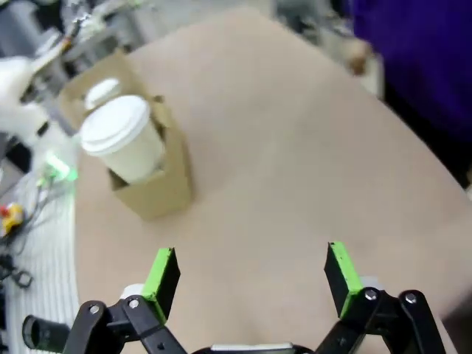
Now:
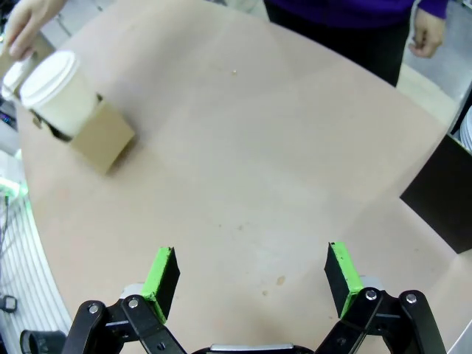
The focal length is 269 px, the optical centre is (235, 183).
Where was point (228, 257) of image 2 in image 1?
[263, 342]
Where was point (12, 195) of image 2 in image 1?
[58, 176]
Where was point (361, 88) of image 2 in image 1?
[444, 199]
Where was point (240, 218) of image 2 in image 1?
[288, 307]
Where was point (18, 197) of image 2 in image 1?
[65, 180]
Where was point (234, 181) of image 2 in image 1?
[294, 266]
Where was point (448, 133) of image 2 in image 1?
out of view
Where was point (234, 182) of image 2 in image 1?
[294, 268]
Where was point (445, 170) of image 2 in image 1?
out of view
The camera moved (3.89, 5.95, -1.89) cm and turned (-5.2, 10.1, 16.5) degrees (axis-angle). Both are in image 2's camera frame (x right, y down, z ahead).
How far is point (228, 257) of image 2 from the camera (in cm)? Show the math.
Match in image 1: (263, 342)
Lens distortion: too large to triangulate
Depth by eye: about 31.0 cm
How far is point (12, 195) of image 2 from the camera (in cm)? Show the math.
Match in image 1: (58, 176)
Lens distortion: too large to triangulate
Depth by eye: about 64.7 cm
